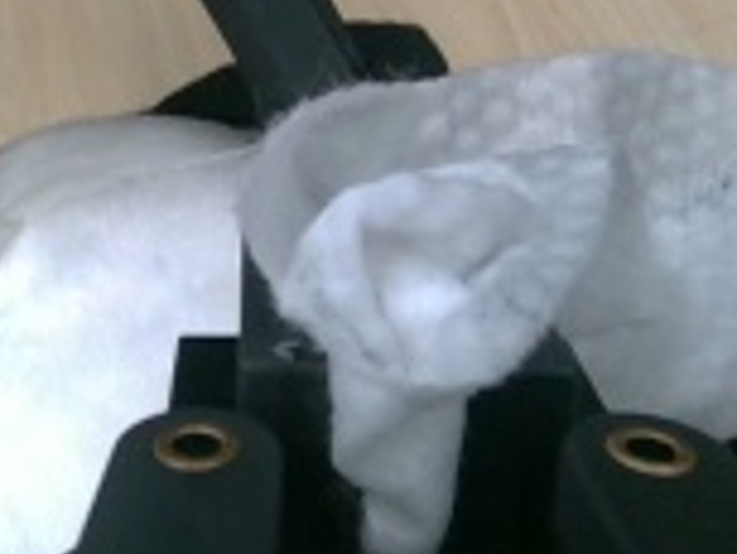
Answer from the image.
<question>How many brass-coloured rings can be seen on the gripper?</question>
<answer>There are two brass-coloured rings.</answer>
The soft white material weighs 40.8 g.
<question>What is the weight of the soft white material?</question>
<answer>40.8 g</answer>
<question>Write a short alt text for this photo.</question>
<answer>Soft white material bunched up at a dark gripper, above a light wood-look surface.</answer>
<question>Estimate depth: the white paper towel at <657, 228>. Use inches.</question>
<answer>3.6 inches</answer>
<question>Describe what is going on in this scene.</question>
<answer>A dark gripper is seen from above, with a soft, white, bunched-up material at its centre. More of the white material spreads out to the left and right, and a pale wood-look surface shows at the top. The picture is rather blurry.</answer>
